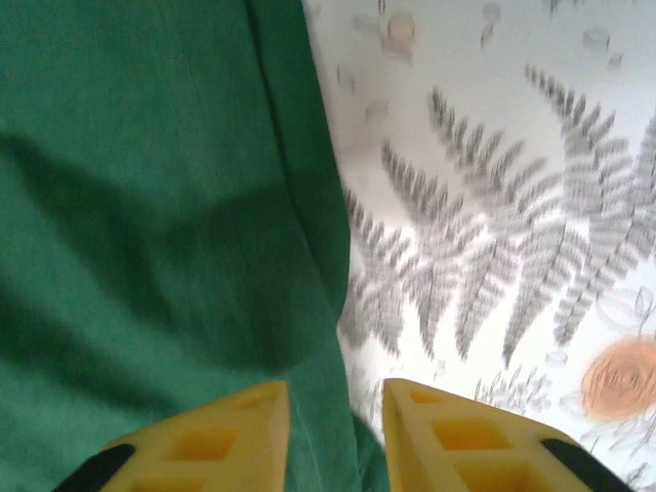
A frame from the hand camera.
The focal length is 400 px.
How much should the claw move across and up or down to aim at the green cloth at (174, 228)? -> 1.8 in left / 1.1 in up
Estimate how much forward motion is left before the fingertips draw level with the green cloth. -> 1.4 in
